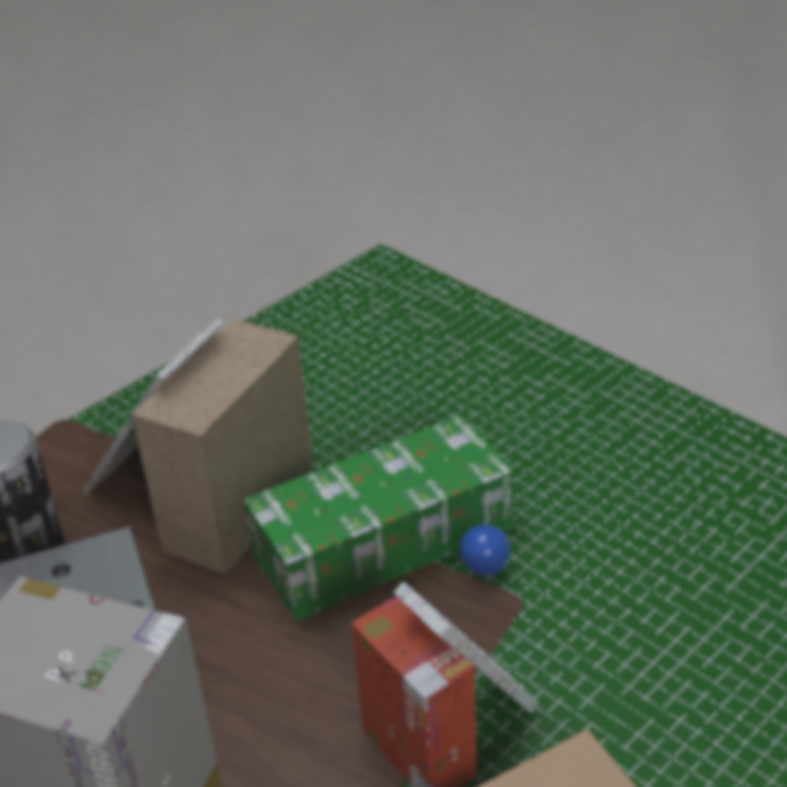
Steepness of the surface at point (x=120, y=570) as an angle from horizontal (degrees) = 0°
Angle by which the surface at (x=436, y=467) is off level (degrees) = 0°
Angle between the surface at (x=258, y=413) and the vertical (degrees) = 0°
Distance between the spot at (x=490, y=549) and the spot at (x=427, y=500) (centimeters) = 6.3 centimeters
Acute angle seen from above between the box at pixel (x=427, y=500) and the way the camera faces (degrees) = 64°
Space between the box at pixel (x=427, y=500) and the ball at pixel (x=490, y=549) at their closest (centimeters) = 0.7 centimeters
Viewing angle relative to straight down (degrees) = 52°
